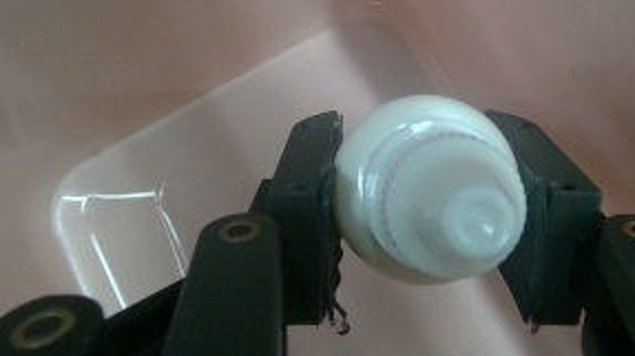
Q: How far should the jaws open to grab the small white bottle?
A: Approximately 1.2 inches.
